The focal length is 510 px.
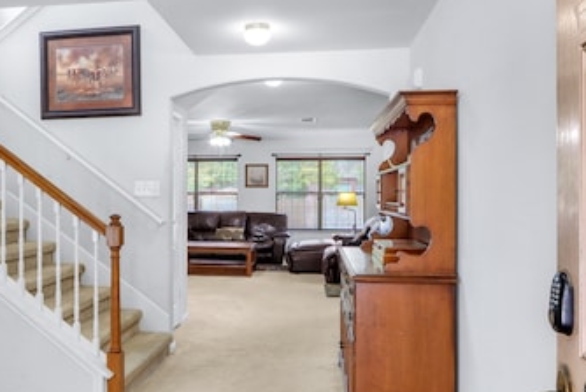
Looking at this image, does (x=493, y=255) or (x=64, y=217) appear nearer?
(x=493, y=255)

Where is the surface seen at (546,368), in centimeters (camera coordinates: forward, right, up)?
(158, 74, -51)

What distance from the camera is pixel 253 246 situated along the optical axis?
771 cm

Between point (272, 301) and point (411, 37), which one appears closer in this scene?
point (411, 37)

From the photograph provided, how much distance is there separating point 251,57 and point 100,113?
1.34m

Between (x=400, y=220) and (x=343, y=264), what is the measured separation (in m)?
0.62

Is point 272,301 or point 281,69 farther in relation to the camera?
point 272,301

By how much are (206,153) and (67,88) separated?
5658mm

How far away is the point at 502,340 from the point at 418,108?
111 cm

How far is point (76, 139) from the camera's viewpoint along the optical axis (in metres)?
4.13

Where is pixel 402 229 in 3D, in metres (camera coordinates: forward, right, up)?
(3.31, 0.68, -0.21)

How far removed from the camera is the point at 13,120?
4.18 meters

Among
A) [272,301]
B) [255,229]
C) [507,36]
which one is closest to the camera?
[507,36]

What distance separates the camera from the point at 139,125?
4095 millimetres

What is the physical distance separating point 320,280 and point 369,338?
4.77m

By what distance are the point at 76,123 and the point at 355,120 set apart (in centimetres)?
473

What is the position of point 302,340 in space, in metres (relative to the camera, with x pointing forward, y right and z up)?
(4.44, 0.06, -1.26)

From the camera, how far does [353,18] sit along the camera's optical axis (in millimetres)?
3177

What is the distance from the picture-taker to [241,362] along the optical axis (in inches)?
150

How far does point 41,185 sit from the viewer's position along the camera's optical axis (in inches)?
109

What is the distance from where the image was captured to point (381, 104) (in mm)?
6364

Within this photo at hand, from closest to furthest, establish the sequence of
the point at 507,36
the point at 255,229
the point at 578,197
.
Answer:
1. the point at 578,197
2. the point at 507,36
3. the point at 255,229

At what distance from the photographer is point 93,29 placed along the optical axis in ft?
13.6
